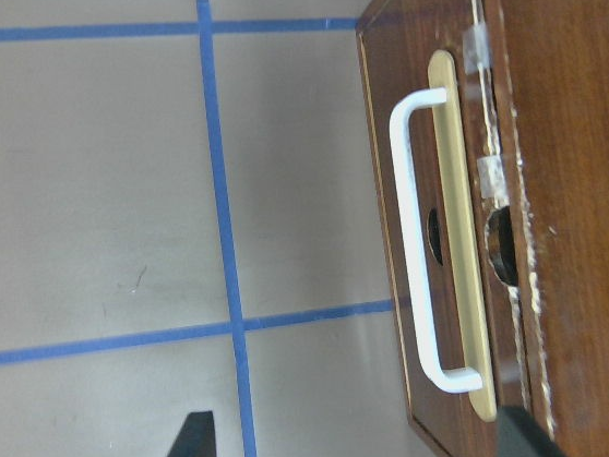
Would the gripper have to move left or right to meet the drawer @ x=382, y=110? right
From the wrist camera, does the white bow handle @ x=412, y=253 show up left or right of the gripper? right
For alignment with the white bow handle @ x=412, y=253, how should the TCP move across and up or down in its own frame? right 1.6in / up 1.5in
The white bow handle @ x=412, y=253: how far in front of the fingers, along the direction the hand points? about 5.0in
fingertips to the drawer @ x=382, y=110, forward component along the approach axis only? about 9.7in
